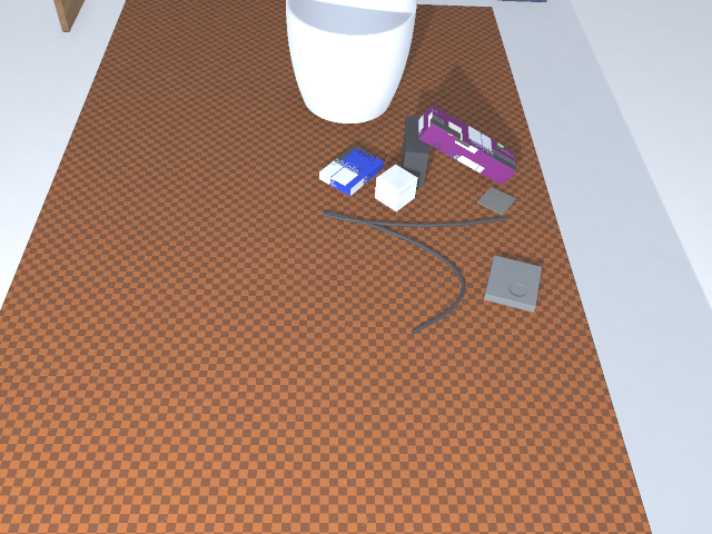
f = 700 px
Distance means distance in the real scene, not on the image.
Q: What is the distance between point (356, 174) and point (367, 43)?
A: 214 millimetres
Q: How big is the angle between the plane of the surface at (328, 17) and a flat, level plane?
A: 84 degrees
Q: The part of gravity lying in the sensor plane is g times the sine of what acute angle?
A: 42 degrees
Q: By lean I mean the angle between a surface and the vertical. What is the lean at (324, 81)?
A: 8 degrees
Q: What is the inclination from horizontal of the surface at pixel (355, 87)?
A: 82 degrees
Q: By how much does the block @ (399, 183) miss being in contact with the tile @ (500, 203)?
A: 105 millimetres
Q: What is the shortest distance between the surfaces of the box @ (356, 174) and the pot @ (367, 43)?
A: 77 millimetres
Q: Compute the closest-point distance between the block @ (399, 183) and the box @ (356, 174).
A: 34 millimetres
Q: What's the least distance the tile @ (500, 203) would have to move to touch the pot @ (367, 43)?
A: 258 millimetres
